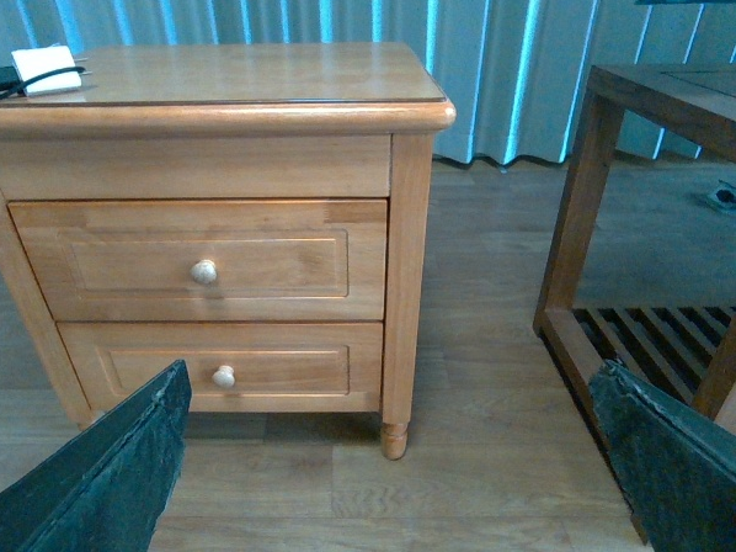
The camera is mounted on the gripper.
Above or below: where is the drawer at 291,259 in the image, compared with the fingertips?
above
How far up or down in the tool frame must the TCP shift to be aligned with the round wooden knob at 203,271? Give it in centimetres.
18.2 centimetres down
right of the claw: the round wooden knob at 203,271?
no
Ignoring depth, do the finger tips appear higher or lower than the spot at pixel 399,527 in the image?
higher
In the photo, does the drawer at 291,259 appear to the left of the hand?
yes
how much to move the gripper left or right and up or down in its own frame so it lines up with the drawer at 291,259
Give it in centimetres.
6.3 centimetres left, 17.8 centimetres down
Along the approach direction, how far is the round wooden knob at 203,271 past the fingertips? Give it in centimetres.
34.1 centimetres
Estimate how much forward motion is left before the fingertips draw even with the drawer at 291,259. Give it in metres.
0.358 metres
